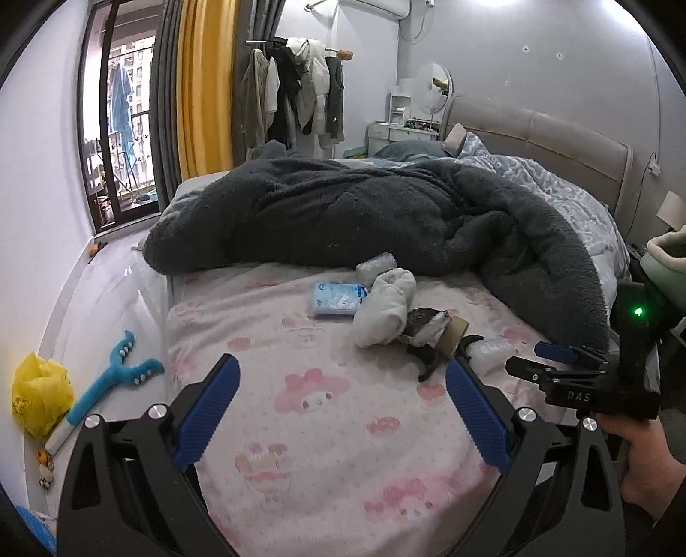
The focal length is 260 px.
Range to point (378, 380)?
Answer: Somewhere near 0.250 metres.
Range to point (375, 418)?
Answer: Somewhere near 0.212 metres.
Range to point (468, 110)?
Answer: Somewhere near 1.541 metres.
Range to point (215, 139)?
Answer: Somewhere near 1.521 metres.
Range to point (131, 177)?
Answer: Somewhere near 2.120 metres.
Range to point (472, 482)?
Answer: Somewhere near 0.152 metres.
